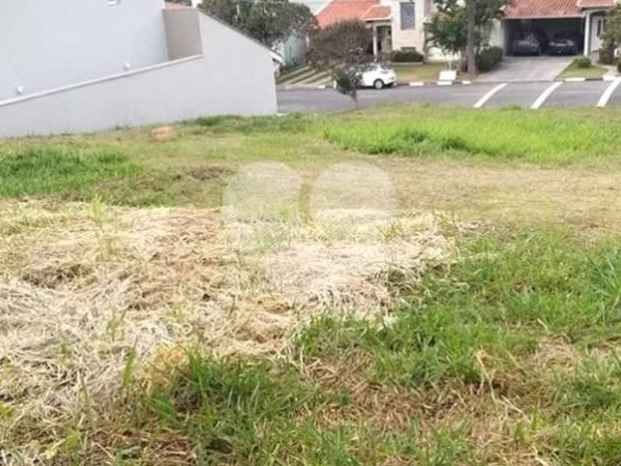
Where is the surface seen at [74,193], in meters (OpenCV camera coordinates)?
(-1.56, -0.26, 4.62)

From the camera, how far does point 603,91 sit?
65.4 feet

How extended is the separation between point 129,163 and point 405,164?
243 cm

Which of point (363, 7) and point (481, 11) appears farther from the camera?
point (363, 7)

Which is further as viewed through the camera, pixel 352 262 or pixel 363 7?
pixel 363 7

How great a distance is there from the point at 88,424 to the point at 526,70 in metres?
25.8

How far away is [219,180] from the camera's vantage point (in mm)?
5029

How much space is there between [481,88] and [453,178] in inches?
716

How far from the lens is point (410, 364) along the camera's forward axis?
6.78 feet

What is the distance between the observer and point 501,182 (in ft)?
16.6

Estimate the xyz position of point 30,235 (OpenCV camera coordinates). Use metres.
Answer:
(-1.34, 0.01, 3.35)

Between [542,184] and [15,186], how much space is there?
3726mm

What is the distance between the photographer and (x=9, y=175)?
542 centimetres

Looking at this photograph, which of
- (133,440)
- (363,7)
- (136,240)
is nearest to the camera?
(133,440)

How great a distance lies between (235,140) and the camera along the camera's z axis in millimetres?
8457

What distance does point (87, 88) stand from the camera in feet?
38.4

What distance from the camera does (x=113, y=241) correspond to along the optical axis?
10.0 feet

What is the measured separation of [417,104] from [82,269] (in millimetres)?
14115

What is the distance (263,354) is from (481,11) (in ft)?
81.2

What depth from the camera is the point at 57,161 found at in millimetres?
5823

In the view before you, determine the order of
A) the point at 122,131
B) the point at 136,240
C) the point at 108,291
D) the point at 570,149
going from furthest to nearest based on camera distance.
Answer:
the point at 122,131 → the point at 570,149 → the point at 136,240 → the point at 108,291

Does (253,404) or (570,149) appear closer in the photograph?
(253,404)

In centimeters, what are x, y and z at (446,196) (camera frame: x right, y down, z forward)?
(86, -23, 439)
